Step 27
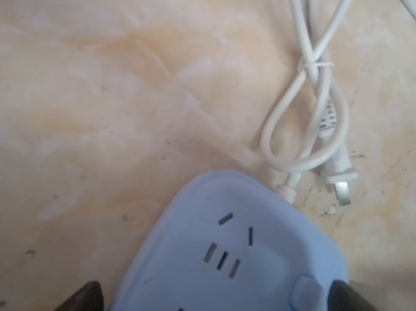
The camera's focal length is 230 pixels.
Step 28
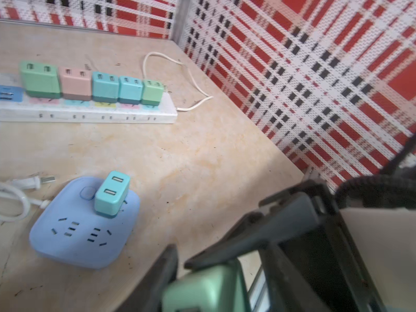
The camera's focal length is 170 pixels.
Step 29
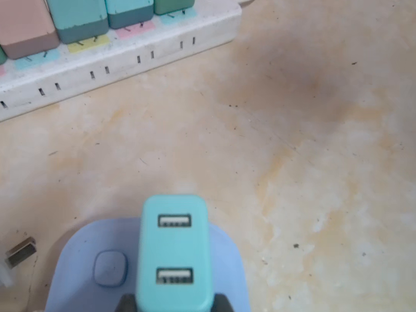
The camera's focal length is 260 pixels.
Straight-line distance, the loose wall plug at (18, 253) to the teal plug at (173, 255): 122 millimetres.
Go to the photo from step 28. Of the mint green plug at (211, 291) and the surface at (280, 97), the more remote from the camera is the surface at (280, 97).
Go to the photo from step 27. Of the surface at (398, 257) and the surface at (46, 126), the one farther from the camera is the surface at (398, 257).
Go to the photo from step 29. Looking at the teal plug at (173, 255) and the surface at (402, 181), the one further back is the surface at (402, 181).
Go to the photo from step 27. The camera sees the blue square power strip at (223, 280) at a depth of 87 millimetres.
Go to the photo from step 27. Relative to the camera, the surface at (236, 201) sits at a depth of 96 millimetres.
